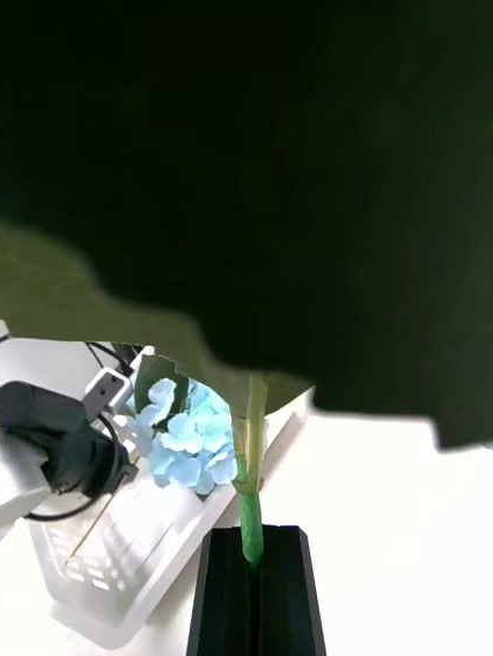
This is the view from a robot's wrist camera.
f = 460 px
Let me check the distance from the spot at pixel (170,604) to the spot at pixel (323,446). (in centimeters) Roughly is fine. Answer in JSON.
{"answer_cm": 25}
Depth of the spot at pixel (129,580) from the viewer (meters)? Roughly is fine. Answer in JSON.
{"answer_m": 0.57}
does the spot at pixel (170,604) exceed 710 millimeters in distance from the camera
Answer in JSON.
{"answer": false}
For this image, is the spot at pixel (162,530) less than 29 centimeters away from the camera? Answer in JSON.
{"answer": false}
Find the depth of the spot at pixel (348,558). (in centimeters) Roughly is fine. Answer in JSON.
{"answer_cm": 43}
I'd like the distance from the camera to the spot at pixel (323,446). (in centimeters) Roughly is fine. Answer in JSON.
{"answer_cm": 54}
